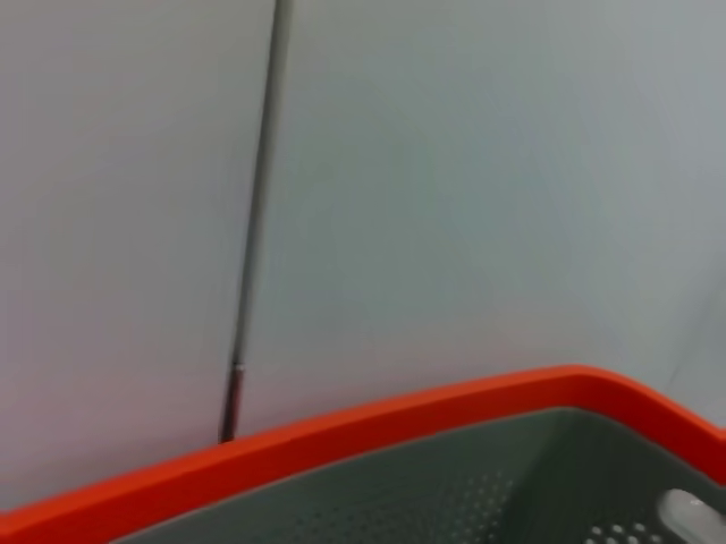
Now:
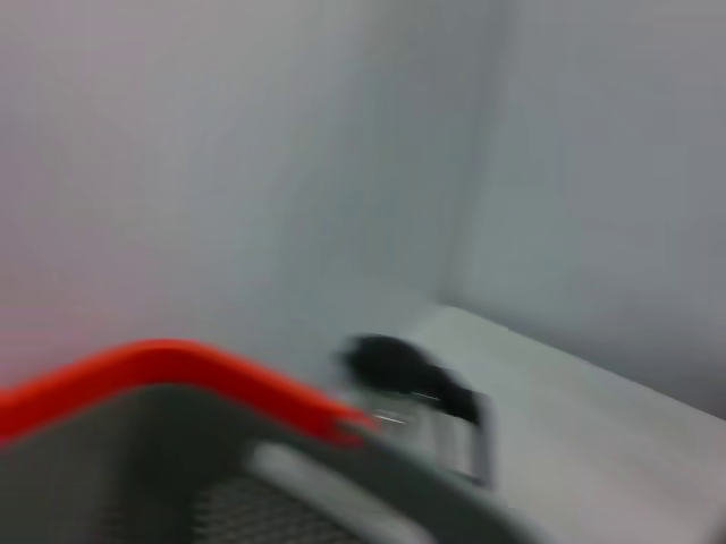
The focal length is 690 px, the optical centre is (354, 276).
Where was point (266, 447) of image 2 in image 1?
[678, 497]
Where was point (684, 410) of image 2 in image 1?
out of view
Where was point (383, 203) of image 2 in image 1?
out of view
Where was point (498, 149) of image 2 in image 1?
out of view
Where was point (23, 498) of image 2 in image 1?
[453, 485]
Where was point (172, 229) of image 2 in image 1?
[606, 262]
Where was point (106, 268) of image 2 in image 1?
[549, 288]
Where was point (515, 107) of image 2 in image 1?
out of view
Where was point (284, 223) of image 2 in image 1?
[692, 275]
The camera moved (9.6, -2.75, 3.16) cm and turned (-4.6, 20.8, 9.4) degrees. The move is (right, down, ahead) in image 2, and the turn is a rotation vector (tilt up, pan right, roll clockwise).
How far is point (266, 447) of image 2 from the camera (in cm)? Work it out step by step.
Same point in image 1: (678, 497)
Lens distortion: small
With the camera's turn undone = (678, 497) rotated by (4.6, -20.8, -9.4) degrees = (427, 389)
Disparity in x = 427 - 266 = 161 px
Pixels from centre = 427 - 354 = 73 px
Depth = (focal length × move right - pixels from centre × move ahead) / disparity = (690 × 9.6 - 73 × 3.16) / 161 = (6624 - 230.68) / 161 = 6393.32 / 161 = 39.7 cm
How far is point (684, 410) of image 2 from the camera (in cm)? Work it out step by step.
Same point in image 1: out of view, so can't triangulate
Depth ≈ 78.7 cm
